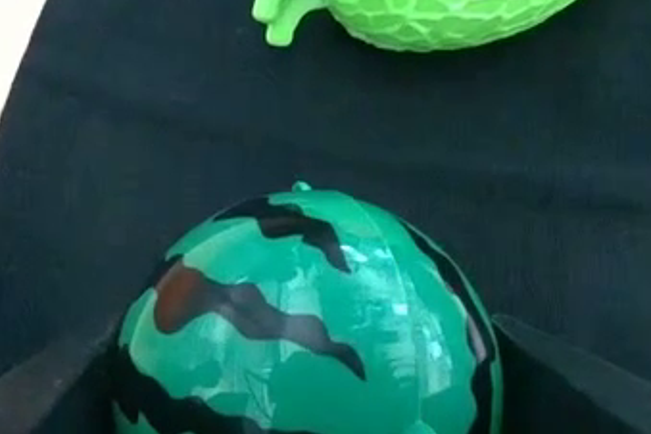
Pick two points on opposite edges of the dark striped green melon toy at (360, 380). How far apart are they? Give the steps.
True size ≈ 5.4 cm
Endpoints: (114, 380), (500, 380)
Size in pixels = 500 - 114 = 386 px
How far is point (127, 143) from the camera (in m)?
0.14
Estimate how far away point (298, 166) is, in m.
0.14
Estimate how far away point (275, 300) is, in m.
0.08
